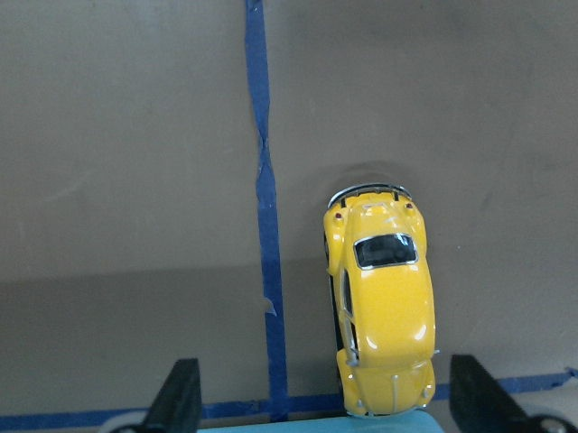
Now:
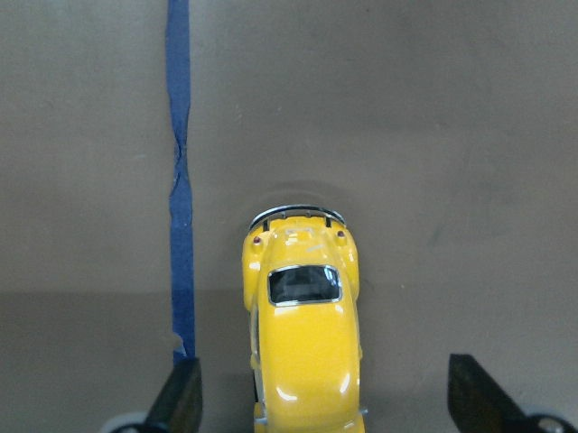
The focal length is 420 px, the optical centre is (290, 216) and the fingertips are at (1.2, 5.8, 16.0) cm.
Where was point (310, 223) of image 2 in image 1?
[381, 198]
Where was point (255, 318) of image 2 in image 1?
[343, 281]
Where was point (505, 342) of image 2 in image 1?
[547, 290]
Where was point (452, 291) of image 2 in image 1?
[501, 249]
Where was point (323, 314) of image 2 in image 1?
[402, 274]
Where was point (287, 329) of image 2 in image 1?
[373, 288]
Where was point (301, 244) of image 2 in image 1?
[377, 217]
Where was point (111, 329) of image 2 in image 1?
[212, 298]
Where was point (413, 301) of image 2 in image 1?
[467, 259]
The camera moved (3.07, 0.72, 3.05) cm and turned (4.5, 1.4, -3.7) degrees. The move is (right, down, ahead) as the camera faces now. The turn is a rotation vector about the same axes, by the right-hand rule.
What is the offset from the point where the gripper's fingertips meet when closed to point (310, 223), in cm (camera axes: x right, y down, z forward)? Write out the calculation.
Same point in image 1: (381, 198)
Lens distortion: small
With the camera's turn undone = (381, 198) rotated by (-4.5, -1.4, 3.7) degrees = (370, 237)
Parallax in x = 370 − 310 = 60 px
Pixels from centre = 370 − 290 = 80 px
Depth = (focal length × move right − pixels from centre × move ahead) / parallax = (420 × 3.07 − 80 × 3.05) / 60 = (1289.4 − 244) / 60 = 1045.4 / 60 = 17.4 cm
Right of the camera = (x − centre x) × depth / focal length = (310 − 290) × 17.4 / 420 = 0.8 cm
Down from the camera = (y − centre y) × depth / focal length = (223 − 216) × 17.4 / 420 = 0.3 cm
From the fingertips = (right, down, depth) − fingertips = (0.8, 0.3, 17.4) − (1.2, 5.8, 16.0) = (-0.4, -5.5, 1.4) cm
Between the fingers? no
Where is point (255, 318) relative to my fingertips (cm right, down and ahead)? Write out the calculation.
Same point in image 1: (343, 281)
Lens distortion: small
With the camera's turn undone = (343, 281) rotated by (-4.5, -1.4, 3.7) degrees = (328, 318)
Parallax in x = 328 − 255 = 73 px
Pixels from centre = 328 − 290 = 38 px
Depth = (focal length × move right − pixels from centre × move ahead) / parallax = (420 × 3.07 − 38 × 3.05) / 73 = (1289.4 − 115.9) / 73 = 1173.5 / 73 = 16.1 cm
Right of the camera = (x − centre x) × depth / focal length = (255 − 290) × 16.1 / 420 = -1.3 cm
Down from the camera = (y − centre y) × depth / focal length = (318 − 216) × 16.1 / 420 = 3.9 cm
From the fingertips = (right, down, depth) − fingertips = (-1.3, 3.9, 16.1) − (1.2, 5.8, 16.0) = (-2.5, -1.9, 0.1) cm
Between the fingers? no
